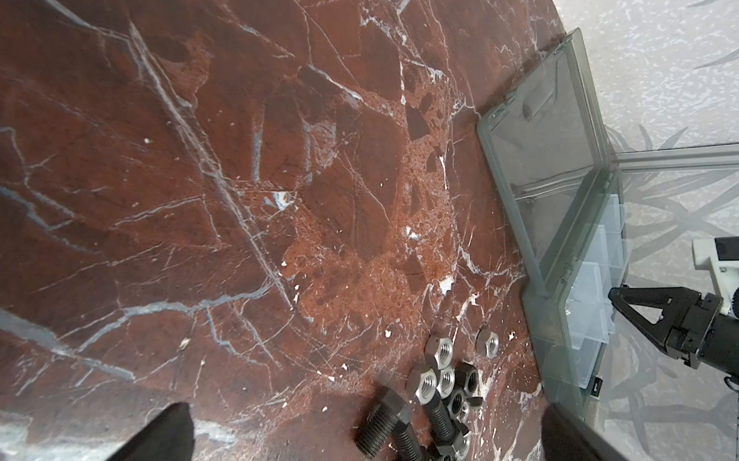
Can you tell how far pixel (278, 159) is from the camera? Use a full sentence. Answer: The range from the camera to pixel (278, 159) is 18.8 centimeters.
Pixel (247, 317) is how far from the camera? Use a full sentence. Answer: The depth at pixel (247, 317) is 18.1 centimeters.
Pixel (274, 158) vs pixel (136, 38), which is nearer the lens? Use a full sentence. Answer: Of pixel (274, 158) and pixel (136, 38), the camera is closer to pixel (136, 38).
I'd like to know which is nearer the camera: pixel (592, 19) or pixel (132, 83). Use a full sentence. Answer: Between pixel (592, 19) and pixel (132, 83), the one that comes first in depth is pixel (132, 83).
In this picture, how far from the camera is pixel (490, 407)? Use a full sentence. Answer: The distance between the lens and pixel (490, 407) is 38.3 centimeters.
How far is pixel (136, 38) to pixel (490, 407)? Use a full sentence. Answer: The segment joining pixel (136, 38) and pixel (490, 407) has a length of 42.2 centimeters.
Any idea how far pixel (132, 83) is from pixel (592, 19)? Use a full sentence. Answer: Pixel (132, 83) and pixel (592, 19) sit about 60.1 centimeters from each other.
